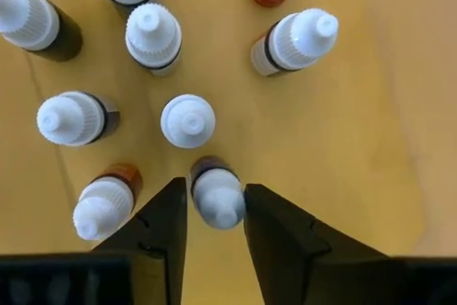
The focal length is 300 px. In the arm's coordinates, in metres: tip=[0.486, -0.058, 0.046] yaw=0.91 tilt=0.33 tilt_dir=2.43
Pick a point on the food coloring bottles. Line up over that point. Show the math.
Food coloring bottles: at (188, 121)
Where the gripper would land: (218, 192)
Gap right in the picture: about -0.010 m
Gap up in the picture: about 0.025 m
Picture right, in the arm's axes = (cos(yaw), sin(yaw)) = (cos(0.91), sin(0.91)) = (0.614, 0.790)
Picture up, in the arm's axes = (-sin(yaw), cos(yaw)) = (-0.790, 0.614)
Move = gap right * picture right + gap up * picture up = -0.010 * (0.614, 0.790) + 0.025 * (-0.790, 0.614) = (-0.026, 0.007) m
Target = tip + move = (0.486, -0.058) + (-0.026, 0.007) = (0.460, -0.051) m
Distance to move = sqrt((-0.026)^2 + 0.007^2) = 0.027 m
Lined up before the move (within 0.02 m)? 0.027 >= 0.02, so no
